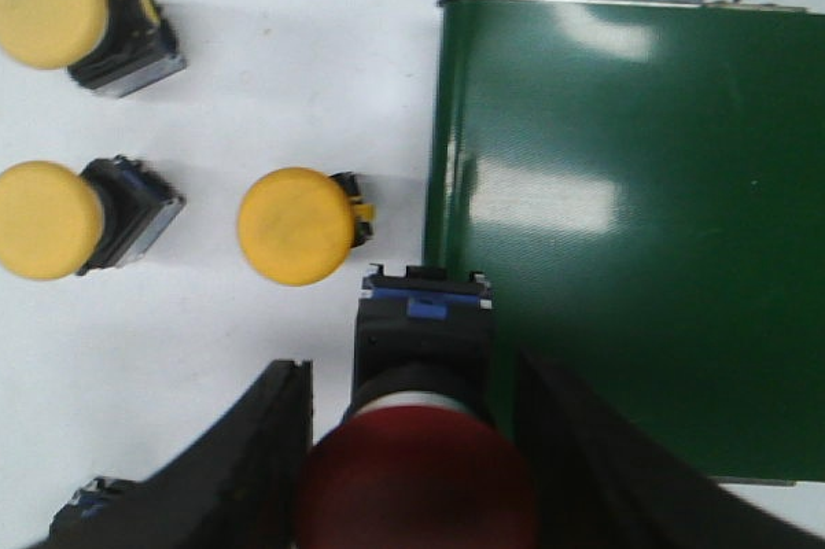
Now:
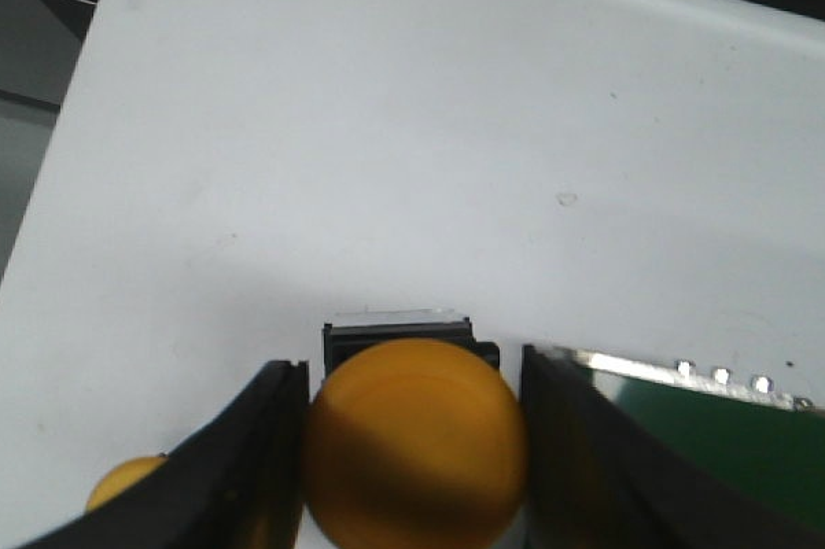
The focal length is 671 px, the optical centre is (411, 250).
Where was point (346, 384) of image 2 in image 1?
moved
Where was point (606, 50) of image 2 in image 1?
out of view
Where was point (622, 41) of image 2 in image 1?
out of view
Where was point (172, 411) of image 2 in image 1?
[93, 144]
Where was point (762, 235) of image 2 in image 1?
out of view
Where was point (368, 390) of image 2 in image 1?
moved
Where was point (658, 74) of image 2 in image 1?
out of view
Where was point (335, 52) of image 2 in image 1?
out of view
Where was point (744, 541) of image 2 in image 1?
on the gripper
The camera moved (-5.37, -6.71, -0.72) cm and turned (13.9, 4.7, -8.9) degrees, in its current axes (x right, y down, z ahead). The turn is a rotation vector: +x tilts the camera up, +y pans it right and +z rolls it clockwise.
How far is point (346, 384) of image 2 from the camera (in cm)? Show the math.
In image 1: it moved, so can't triangulate
Estimated depth ≈ 11.4 cm
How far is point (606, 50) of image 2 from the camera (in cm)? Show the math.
In image 1: out of view, so can't triangulate
Estimated depth ≈ 32.8 cm
